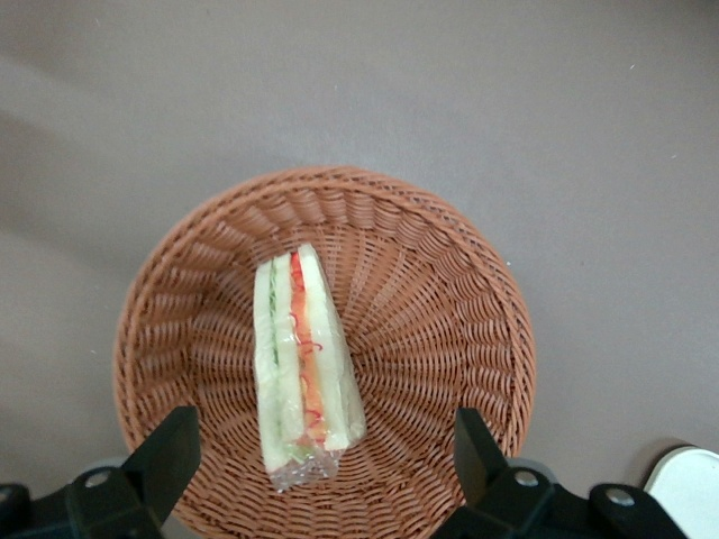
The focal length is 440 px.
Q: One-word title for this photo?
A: Sandwich
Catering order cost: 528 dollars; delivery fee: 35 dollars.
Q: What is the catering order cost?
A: The catering order cost is 528 dollars.
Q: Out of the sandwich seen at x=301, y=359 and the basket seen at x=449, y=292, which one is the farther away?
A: The basket
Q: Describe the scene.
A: A round brown wicker basket sits on a plain grey surface, holding a wrapped sandwich with white bread and red and green filling. Two black gripper fingers reach in from the bottom of the view. Part of a round white object shows at the lower right.
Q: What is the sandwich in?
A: The sandwich is in the wicker basket.
